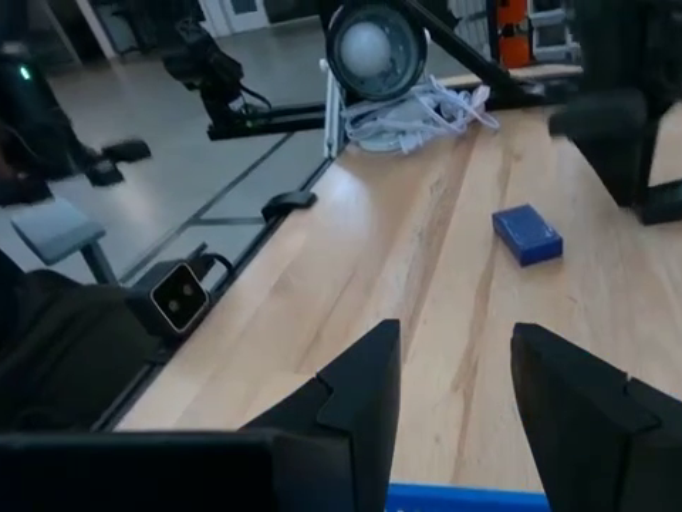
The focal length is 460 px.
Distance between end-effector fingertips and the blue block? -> My estimate: 10.4 inches.
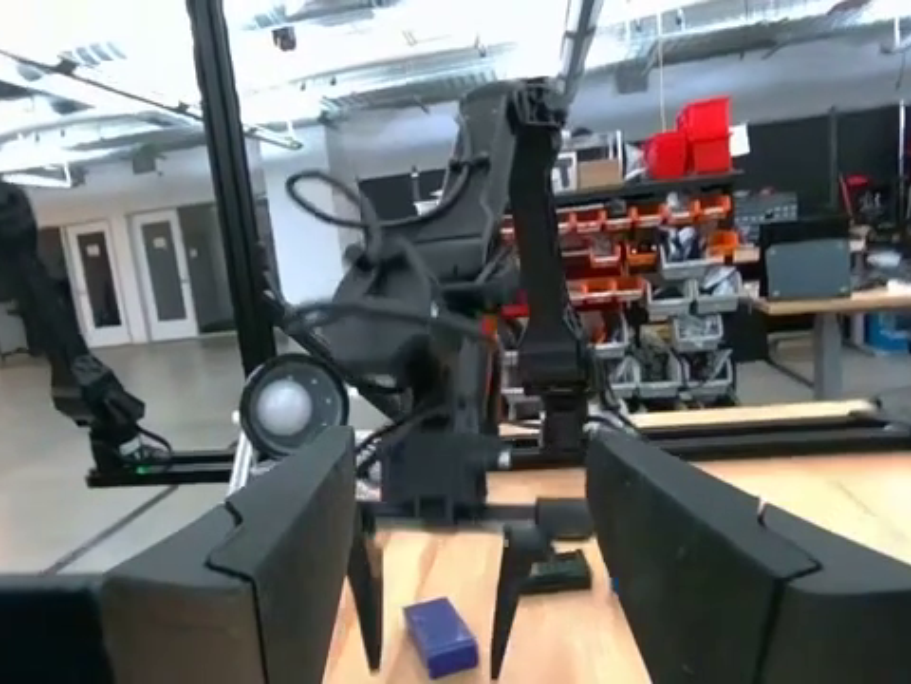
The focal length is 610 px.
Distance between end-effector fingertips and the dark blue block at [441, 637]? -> My estimate: 13.6 inches.
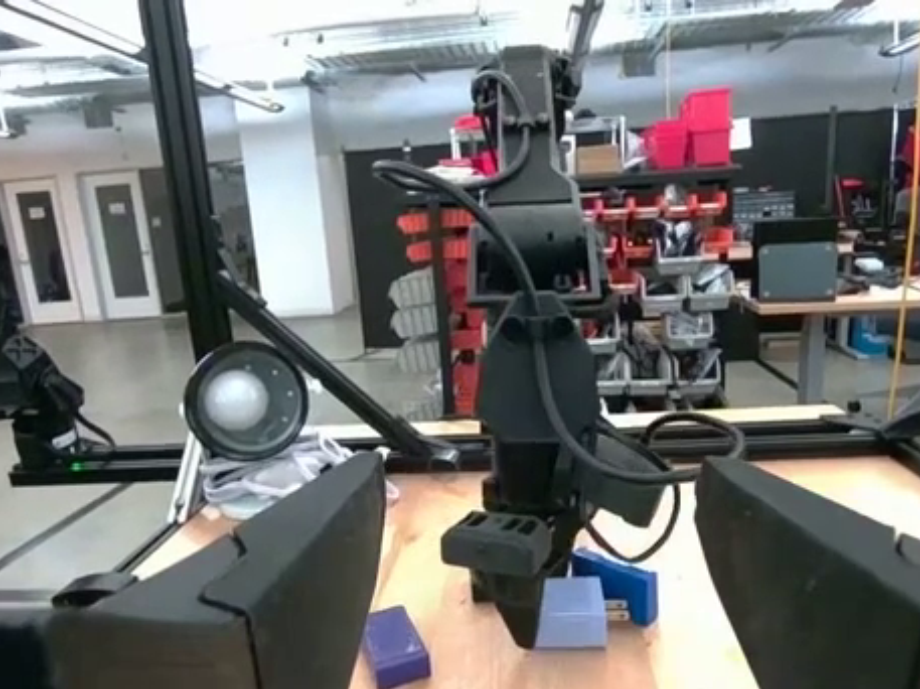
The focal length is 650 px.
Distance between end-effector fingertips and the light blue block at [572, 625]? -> My estimate: 13.6 inches.
